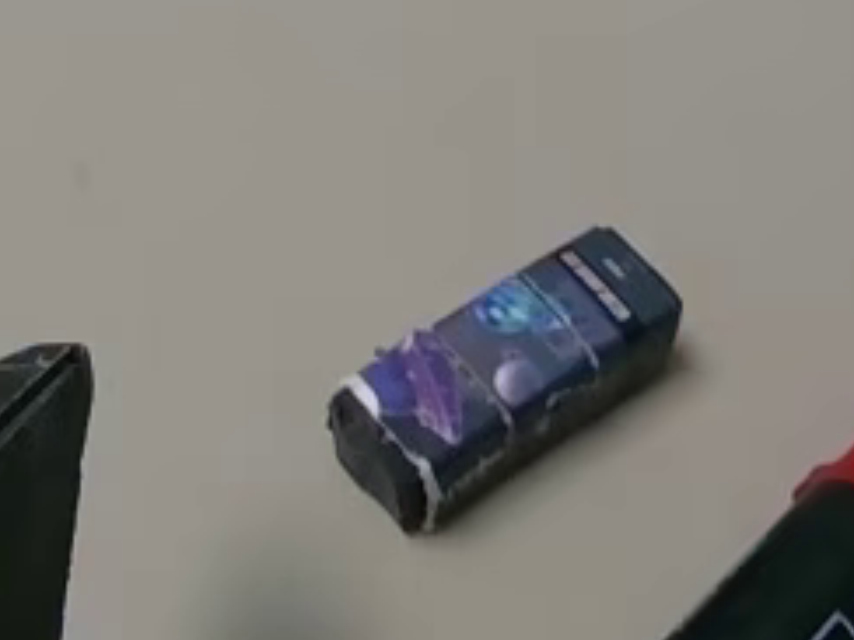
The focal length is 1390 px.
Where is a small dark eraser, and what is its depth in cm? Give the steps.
Location: (516, 368)
Opposite edges: (354, 476), (653, 269)
Apparent size = √((653 − 354)² + (476 − 269)²) = 364 px
True size ≈ 4.5 cm
Depth = focal length × true size ÷ apparent size = 1390 × 4.5 ÷ 364 = 17.2 cm
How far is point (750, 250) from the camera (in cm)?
19.1
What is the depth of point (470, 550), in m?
0.166
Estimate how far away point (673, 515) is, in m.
0.169
